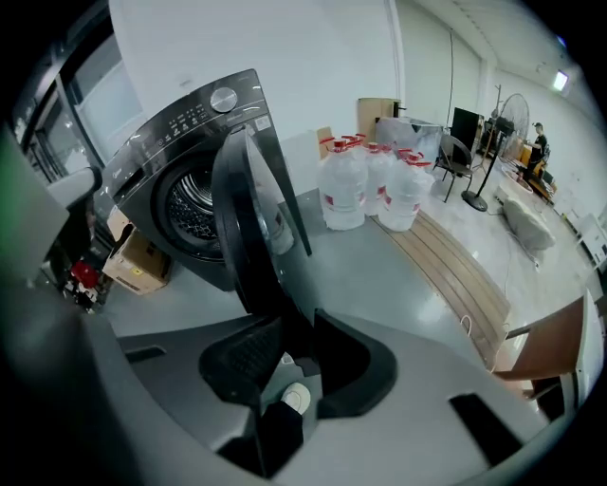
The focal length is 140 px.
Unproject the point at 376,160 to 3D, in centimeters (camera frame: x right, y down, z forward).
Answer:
(43.9, -49.9, 75.8)

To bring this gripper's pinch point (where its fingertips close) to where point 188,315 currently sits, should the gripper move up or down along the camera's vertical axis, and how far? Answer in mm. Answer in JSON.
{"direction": "down", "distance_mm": 442}

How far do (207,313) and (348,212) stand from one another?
106.6cm

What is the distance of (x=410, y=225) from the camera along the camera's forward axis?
2.794ft

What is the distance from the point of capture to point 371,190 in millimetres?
879

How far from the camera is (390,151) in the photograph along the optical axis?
38.33 inches

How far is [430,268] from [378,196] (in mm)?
573

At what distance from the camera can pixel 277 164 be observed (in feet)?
1.367

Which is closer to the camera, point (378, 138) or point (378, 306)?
point (378, 306)

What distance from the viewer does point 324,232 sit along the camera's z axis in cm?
92.8

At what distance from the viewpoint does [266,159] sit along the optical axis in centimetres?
39.5

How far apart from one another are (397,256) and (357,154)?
605mm

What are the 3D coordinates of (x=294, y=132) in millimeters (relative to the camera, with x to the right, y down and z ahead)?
(-88, -943, 1051)

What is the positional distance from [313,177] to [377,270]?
3.024 feet

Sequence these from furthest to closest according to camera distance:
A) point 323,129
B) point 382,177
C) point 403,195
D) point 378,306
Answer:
point 323,129
point 382,177
point 403,195
point 378,306

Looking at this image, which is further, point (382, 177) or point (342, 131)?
point (342, 131)

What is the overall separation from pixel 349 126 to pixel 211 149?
1.373m

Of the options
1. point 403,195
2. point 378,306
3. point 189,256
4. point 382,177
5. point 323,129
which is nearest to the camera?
point 189,256

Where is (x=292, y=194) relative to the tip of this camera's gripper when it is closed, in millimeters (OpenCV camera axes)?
(-38, -230, 404)

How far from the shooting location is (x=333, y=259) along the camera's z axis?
788 millimetres

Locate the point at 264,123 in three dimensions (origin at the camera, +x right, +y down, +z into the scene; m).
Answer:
(-0.111, -0.324, 0.319)

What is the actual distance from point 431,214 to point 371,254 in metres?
0.858

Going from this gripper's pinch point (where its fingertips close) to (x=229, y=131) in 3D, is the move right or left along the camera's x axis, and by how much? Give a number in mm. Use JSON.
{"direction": "left", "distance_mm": 190}

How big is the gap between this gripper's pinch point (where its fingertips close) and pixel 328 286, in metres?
0.626

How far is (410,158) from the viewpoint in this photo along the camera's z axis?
612mm

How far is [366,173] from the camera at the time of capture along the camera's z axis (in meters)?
0.691

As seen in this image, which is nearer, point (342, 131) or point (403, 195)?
point (403, 195)
